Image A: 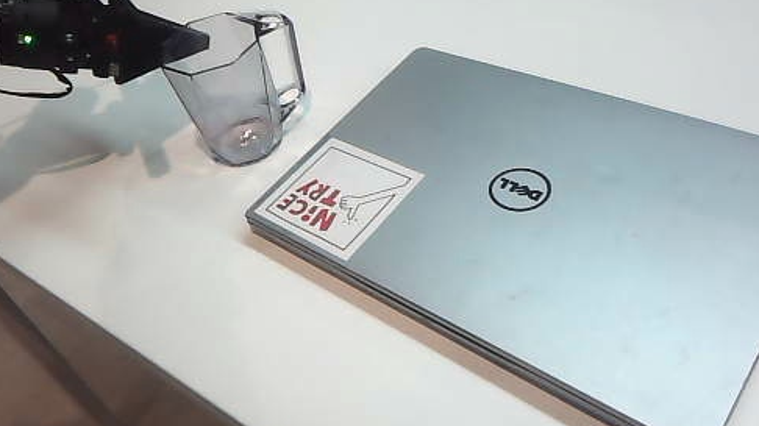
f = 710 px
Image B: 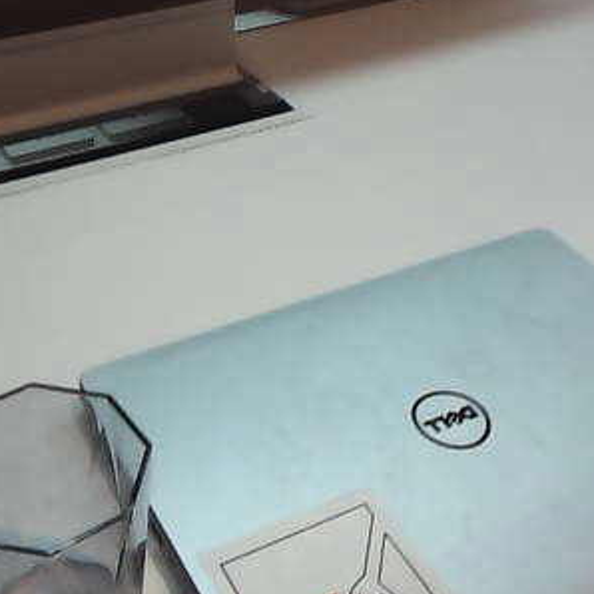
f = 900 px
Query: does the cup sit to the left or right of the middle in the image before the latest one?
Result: left
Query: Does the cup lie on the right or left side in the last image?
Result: left
